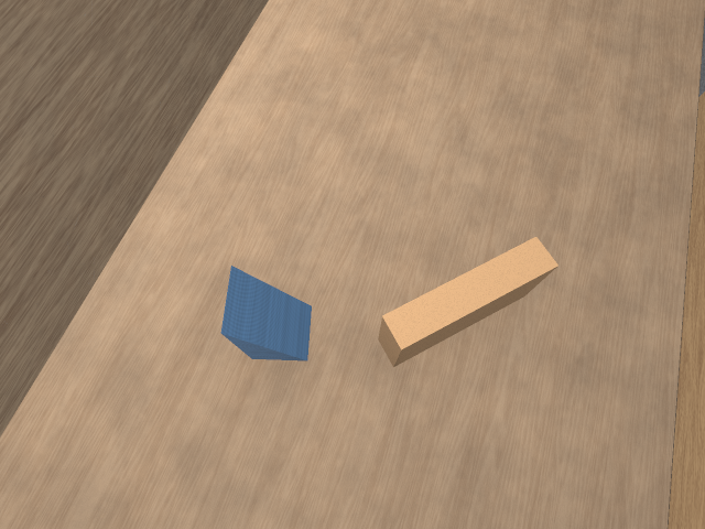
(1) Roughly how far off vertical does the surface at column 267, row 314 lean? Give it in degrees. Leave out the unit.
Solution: 27
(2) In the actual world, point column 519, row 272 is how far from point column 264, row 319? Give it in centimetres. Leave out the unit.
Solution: 22.9
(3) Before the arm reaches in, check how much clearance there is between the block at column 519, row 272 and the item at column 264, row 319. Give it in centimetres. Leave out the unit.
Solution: 7.1
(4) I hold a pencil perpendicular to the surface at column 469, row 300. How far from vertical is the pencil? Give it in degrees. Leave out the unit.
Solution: 0
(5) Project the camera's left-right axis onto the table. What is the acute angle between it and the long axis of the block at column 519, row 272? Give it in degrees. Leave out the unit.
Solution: 28
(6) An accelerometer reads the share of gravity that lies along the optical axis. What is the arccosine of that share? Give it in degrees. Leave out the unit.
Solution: 23
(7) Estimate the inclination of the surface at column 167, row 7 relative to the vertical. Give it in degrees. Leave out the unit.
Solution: 0
